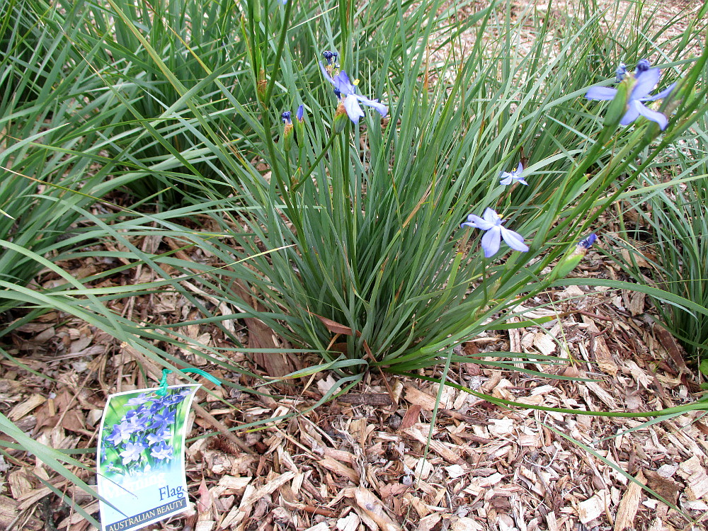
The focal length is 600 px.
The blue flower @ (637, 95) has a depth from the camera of 31.1 centimetres.
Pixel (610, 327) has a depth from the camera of 65.9 centimetres.
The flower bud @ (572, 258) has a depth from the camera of 34.5 centimetres.
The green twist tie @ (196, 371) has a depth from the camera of 47.1 centimetres.
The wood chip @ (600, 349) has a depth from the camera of 63.1 centimetres.
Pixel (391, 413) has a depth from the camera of 55.2 centimetres.
